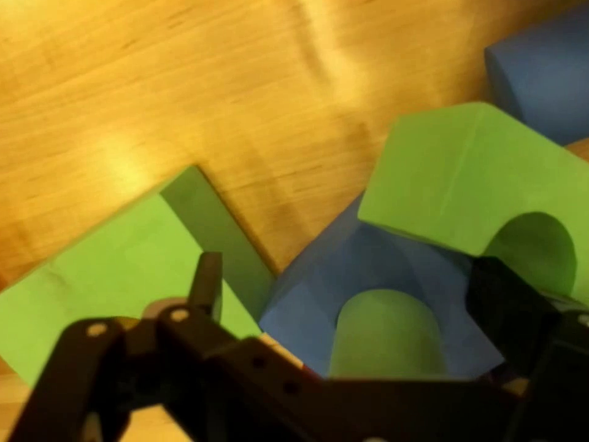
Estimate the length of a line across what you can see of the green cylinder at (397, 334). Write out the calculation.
True span ≈ 3.4 cm
Edges: (335, 333), (439, 335)
Span in the image = √((439 - 335)² + (335 - 333)²) = 104 px
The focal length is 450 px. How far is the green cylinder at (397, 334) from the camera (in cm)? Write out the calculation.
Depth = focal length × true span / span in the image = 450 × 3.4 / 104 = 14.7 cm
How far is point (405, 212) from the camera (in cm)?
12.3
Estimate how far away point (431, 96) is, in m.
0.17
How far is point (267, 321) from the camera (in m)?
0.19
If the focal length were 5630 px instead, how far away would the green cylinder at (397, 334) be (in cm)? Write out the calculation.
Depth = focal length × true span / span in the image = 5630 × 3.4 / 104 = 184.1 cm
